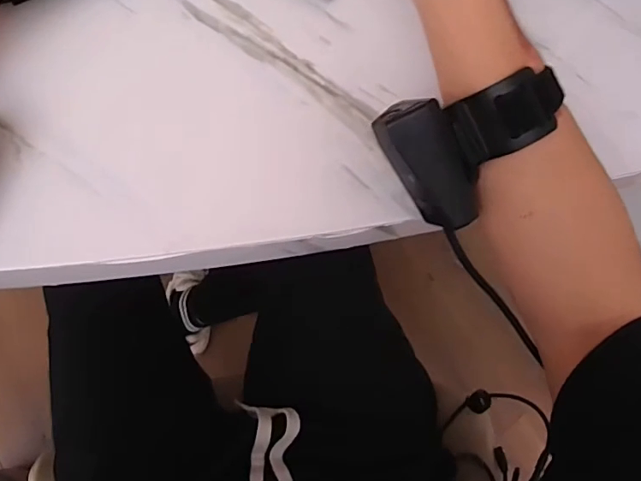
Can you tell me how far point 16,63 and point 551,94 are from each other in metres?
0.32

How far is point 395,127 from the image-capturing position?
0.821 feet

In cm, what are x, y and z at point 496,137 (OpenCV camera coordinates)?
(8.9, -5.0, 25.3)

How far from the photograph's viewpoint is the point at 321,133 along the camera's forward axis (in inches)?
11.92

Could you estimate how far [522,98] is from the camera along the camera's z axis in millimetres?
241

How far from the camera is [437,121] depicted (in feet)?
0.83

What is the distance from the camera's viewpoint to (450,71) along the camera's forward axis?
10.08 inches

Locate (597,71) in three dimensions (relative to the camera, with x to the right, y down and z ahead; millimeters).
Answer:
(226, -129, 370)

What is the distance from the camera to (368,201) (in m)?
0.30

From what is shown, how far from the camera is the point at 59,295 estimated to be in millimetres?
544

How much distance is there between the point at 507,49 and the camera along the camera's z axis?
0.24m

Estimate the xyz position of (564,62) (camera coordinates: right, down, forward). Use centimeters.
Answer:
(19.4, -13.4, 36.9)

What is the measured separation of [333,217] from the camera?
29.0 cm
